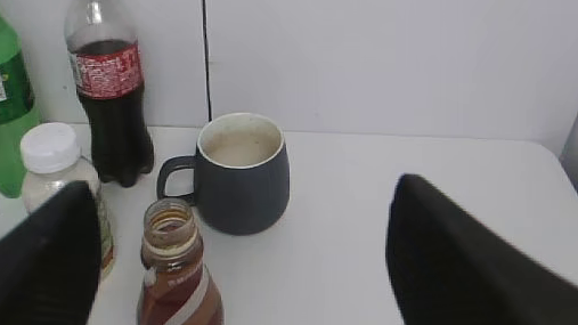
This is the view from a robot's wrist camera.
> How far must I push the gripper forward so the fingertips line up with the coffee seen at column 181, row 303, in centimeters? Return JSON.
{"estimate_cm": 15.3}
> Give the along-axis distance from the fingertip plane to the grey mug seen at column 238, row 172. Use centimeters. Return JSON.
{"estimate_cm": 28.9}
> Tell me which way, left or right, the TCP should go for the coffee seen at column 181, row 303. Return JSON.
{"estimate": "left"}
